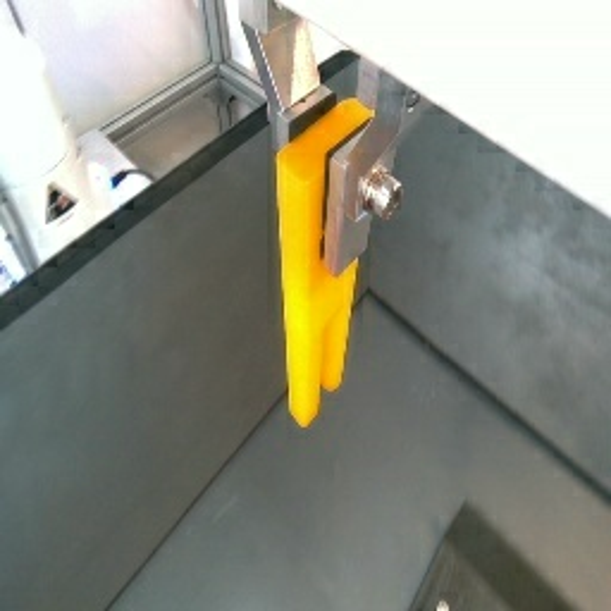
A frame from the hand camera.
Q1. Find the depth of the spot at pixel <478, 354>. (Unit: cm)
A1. About 45.2 cm.

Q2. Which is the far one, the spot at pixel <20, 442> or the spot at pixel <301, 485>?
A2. The spot at pixel <301, 485>.

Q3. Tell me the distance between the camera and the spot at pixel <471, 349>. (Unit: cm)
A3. About 45.7 cm.

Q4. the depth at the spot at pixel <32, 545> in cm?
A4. About 31.4 cm.

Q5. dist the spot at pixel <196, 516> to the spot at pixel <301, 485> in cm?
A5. About 11.3 cm.

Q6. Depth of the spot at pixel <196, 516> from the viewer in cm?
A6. About 39.1 cm.

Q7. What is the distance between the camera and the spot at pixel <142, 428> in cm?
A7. About 36.2 cm.

